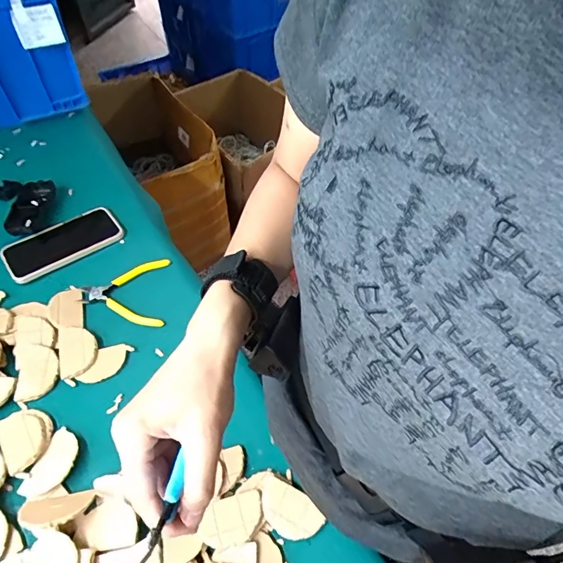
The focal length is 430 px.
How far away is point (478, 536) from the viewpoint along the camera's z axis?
286 millimetres

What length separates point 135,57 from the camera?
6.645 ft

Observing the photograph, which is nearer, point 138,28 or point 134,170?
point 134,170

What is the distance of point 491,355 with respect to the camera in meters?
0.170

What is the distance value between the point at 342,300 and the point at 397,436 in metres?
0.084

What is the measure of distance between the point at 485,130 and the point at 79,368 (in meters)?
0.509

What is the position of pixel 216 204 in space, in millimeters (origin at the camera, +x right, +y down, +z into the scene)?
(-201, -237, 1310)

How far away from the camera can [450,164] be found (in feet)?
0.567

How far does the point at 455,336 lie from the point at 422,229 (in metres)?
0.047

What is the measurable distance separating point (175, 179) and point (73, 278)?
600mm

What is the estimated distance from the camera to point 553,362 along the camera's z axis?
0.156m

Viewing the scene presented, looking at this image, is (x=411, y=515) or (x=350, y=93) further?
(x=411, y=515)

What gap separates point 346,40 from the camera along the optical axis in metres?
0.210

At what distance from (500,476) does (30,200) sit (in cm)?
72.2

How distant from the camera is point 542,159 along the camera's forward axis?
14.8 centimetres

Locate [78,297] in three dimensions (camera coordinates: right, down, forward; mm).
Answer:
(-277, 22, 583)

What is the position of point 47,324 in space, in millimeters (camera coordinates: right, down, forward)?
(-299, 55, 544)

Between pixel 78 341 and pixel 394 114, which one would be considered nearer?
pixel 394 114

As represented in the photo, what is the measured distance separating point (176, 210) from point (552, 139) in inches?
45.01

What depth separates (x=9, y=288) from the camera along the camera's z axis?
58.7cm

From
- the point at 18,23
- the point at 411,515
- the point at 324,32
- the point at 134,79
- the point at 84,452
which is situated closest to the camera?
the point at 324,32

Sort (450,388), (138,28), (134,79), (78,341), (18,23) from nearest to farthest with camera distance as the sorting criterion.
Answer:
(450,388) → (78,341) → (18,23) → (134,79) → (138,28)

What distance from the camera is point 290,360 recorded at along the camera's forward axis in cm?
34.2
